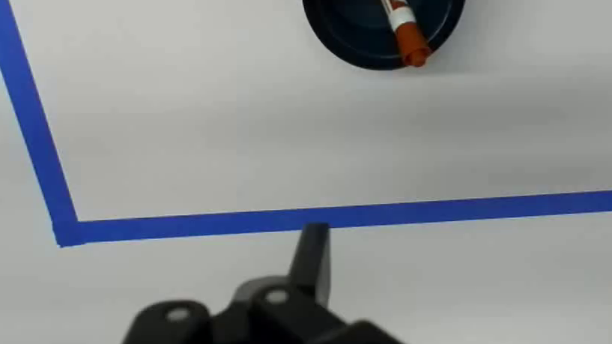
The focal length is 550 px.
Prompt: How far into the scene is the marker, counting from the camera?
Response: Roughly 35.7cm.

